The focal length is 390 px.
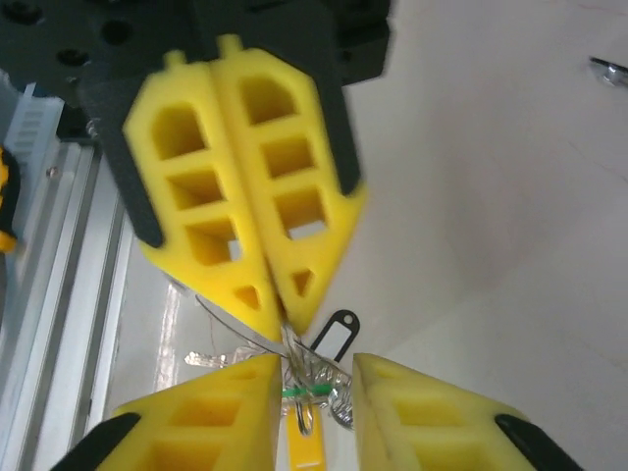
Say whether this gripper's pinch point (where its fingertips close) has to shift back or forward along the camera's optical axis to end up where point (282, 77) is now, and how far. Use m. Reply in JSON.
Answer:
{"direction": "back", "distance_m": 0.017}

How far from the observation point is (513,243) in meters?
0.30

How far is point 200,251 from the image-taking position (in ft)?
0.28

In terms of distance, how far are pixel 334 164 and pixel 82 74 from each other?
0.07 m

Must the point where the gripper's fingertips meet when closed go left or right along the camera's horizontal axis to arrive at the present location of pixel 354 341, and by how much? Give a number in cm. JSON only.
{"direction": "right", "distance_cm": 2.9}

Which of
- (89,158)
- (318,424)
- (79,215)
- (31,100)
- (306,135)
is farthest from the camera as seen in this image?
(31,100)

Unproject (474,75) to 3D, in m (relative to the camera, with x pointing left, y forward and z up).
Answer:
(-0.156, 0.368, 0.154)

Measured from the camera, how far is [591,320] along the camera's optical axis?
276 mm

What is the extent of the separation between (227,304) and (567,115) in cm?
38.5

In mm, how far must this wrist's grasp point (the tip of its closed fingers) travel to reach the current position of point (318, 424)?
178

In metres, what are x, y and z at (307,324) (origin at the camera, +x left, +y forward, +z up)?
(0.001, 0.089, -0.020)

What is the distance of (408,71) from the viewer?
37.0 cm

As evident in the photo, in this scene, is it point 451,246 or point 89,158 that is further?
point 89,158

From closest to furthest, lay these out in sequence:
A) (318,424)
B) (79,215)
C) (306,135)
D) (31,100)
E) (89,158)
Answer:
1. (306,135)
2. (318,424)
3. (79,215)
4. (89,158)
5. (31,100)

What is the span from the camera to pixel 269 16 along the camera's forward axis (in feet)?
0.25

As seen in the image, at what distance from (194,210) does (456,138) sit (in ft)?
1.01

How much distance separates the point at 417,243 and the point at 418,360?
87 millimetres

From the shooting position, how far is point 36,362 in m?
0.27

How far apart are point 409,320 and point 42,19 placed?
0.26m

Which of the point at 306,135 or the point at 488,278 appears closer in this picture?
the point at 306,135

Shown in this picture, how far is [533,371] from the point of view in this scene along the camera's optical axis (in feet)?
0.86

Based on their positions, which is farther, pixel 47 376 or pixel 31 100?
pixel 31 100

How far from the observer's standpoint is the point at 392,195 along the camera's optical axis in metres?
0.32

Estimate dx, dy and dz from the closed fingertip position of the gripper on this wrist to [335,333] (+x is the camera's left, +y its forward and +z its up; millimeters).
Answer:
(-15, 179, -35)

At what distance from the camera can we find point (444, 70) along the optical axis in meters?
0.37

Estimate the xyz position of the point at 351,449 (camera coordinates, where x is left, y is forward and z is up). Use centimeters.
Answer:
(-2.5, 24.4, -13.7)

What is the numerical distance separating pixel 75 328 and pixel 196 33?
269 millimetres
